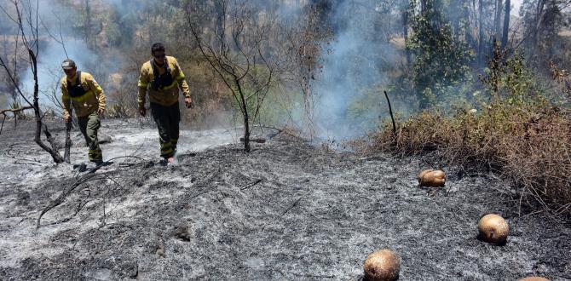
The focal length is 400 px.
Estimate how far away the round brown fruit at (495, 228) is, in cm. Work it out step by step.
Endpoints: (477, 228), (509, 228)
Actual size ≈ 27.1 cm
Size in the image = 509 − 477 = 32 px
Distance = focal length × actual size ÷ size in the image = 400 × 27.1 ÷ 32 = 338.8 cm
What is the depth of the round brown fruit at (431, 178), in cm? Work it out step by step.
Endpoints: (417, 178), (446, 178)
Actual size ≈ 34.2 cm
Size in the image = 446 − 417 = 29 px
Distance = focal length × actual size ÷ size in the image = 400 × 34.2 ÷ 29 = 471.7 cm
